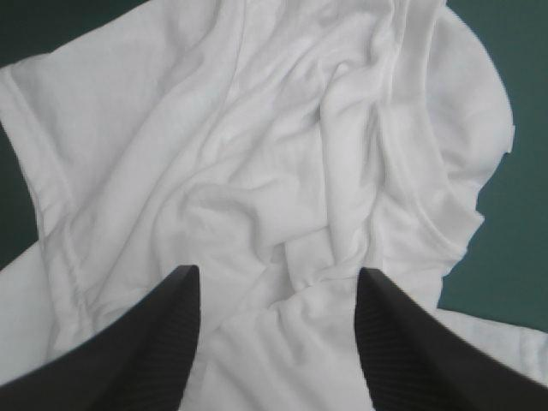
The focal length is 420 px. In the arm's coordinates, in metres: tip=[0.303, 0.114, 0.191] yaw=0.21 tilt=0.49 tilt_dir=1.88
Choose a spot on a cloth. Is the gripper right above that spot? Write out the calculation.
Cloth: pixel (280, 145)
Where the gripper would land: (283, 271)
Offset right in the image ≈ -0.002 m
Offset up in the image ≈ 0.067 m
Image right, in the arm's axes = (cos(yaw), sin(yaw)) = (cos(0.21), sin(0.21)) = (0.978, 0.208)
Image up, in the arm's axes = (-sin(yaw), cos(yaw)) = (-0.208, 0.978)
Move = offset right × image right + offset up × image up = -0.002 × (0.978, 0.208) + 0.067 × (-0.208, 0.978) = (-0.016, 0.065) m
Goal = tip + move = (0.303, 0.114) + (-0.016, 0.065) = (0.287, 0.179) m
Distance to move = √((-0.016)² + 0.065²) = 0.067 m
Lined up (within 0.02 m)? 0.067 ≥ 0.02, so no
